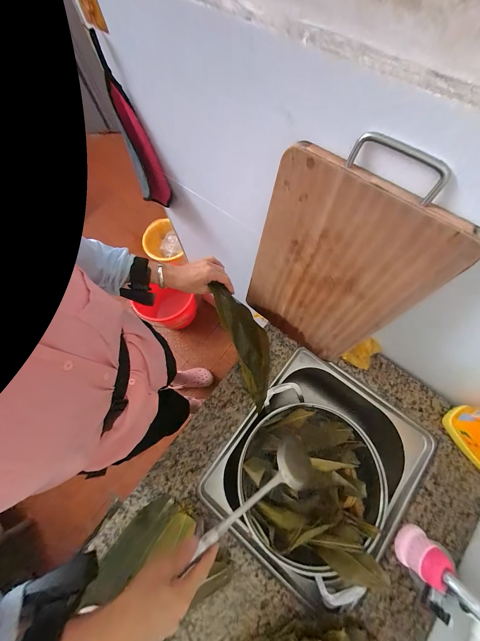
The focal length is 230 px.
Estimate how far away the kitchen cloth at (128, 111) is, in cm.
53.9
